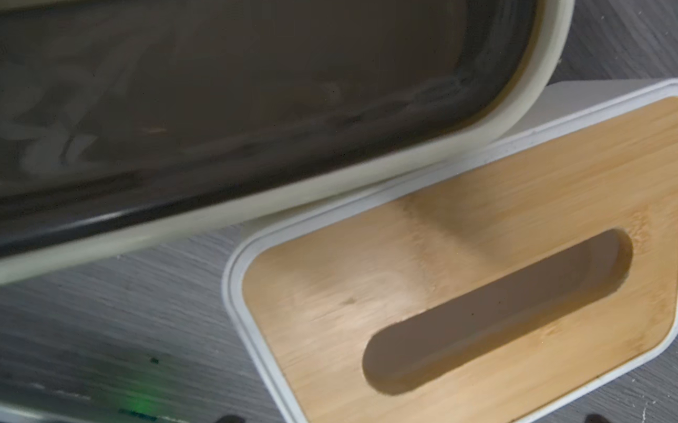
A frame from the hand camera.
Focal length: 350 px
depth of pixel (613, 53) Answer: about 159 mm
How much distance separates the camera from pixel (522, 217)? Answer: about 110 mm
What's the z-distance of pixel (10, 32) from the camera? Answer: about 141 mm
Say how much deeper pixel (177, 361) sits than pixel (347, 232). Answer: about 72 mm
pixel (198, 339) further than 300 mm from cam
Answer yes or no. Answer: no
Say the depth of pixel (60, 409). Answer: about 177 mm
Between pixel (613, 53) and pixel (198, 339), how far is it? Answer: about 239 mm
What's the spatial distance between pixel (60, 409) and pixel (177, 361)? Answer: about 50 mm
